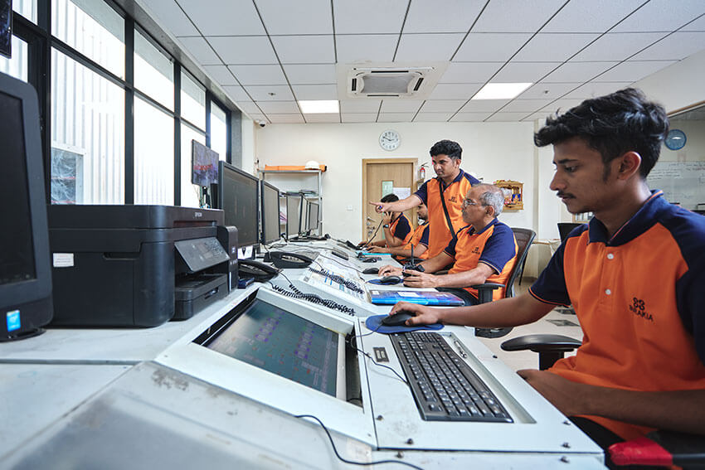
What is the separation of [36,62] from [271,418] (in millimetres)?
3263

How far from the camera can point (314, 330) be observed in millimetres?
958

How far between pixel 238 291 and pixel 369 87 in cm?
403

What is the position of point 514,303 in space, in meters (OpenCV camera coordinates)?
(0.51, 0.22, 1.10)

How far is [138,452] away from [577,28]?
13.6ft

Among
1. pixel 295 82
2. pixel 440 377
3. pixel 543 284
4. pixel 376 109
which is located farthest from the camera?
pixel 376 109

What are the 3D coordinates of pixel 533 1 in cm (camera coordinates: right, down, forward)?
(143, -185, 275)

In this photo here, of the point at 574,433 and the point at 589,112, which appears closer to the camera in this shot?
the point at 574,433

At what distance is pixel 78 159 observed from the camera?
2.87 metres

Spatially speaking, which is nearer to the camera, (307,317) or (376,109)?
(307,317)

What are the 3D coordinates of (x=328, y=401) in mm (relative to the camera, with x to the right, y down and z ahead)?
(-37, 258, 539)

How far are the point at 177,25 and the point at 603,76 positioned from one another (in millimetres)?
4704

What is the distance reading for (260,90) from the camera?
15.2 feet

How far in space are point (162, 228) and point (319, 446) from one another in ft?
1.66

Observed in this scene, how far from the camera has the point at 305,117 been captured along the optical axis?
5.71 m

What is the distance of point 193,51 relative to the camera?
363cm

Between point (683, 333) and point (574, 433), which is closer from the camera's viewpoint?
point (574, 433)

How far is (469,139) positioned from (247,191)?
5.28 m

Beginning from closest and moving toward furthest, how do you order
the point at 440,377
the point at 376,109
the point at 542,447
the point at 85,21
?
the point at 542,447 < the point at 440,377 < the point at 85,21 < the point at 376,109

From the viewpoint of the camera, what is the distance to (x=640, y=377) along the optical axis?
30.4 inches

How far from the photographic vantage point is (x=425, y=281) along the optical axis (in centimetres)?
176

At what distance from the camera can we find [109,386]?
44 centimetres

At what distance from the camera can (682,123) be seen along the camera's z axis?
3891 millimetres
